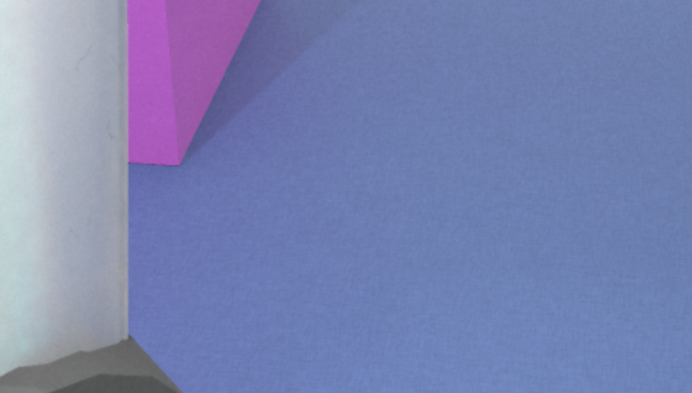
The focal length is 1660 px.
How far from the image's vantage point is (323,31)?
9.242 ft

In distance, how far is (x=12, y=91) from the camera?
0.436m

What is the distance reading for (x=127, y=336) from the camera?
0.518 meters

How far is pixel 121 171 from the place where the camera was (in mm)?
477

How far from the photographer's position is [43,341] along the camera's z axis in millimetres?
473

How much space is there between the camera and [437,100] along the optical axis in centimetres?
258.8

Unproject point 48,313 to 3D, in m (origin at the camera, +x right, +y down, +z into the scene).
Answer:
(-0.084, 0.033, 0.470)

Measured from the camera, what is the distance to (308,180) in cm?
238.0

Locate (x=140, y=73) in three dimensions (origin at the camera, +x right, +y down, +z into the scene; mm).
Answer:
(-291, -174, 2351)

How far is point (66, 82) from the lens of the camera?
441 millimetres

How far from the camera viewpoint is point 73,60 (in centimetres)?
44.0
